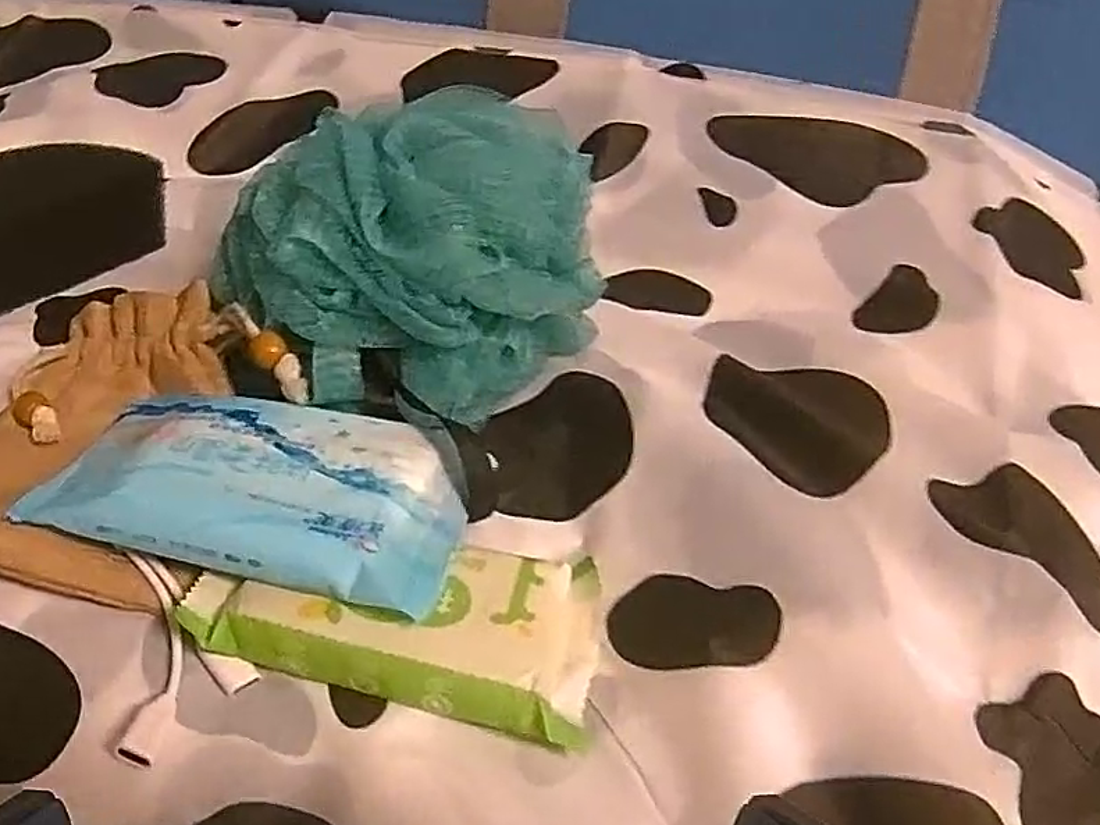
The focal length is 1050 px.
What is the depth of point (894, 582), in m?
0.296
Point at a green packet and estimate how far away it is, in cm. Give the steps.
Location: (422, 637)
Opposite edges: (171, 619), (600, 654)
Span in pixels = sqrt((600 - 171)**2 + (654 - 619)**2) = 430 px
Physical span ~ 11.8 cm
Depth = focal length * physical span / span in pixels = 1050 * 11.8 / 430 = 28.8 cm
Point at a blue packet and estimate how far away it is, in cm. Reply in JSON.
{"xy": [255, 498], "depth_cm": 28.6}
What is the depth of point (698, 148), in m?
0.467
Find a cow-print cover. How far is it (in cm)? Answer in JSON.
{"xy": [908, 561], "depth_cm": 30.2}
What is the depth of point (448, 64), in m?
0.522
